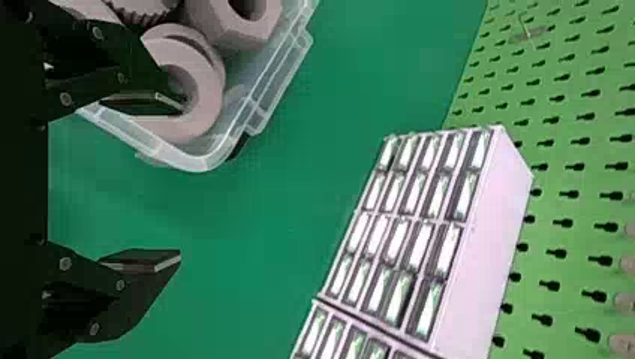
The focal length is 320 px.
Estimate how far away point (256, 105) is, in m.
0.328
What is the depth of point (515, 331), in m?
0.460
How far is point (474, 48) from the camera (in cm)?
82.8
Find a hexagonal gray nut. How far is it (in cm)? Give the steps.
Position in the image: (237, 23)
Edges: (189, 24), (276, 24)
Size in pixels = 276 − 189 = 87 px
True size ≈ 10.2 cm
Distance = focal length × true size ÷ size in pixels = 320 × 10.2 ÷ 87 = 37.5 cm
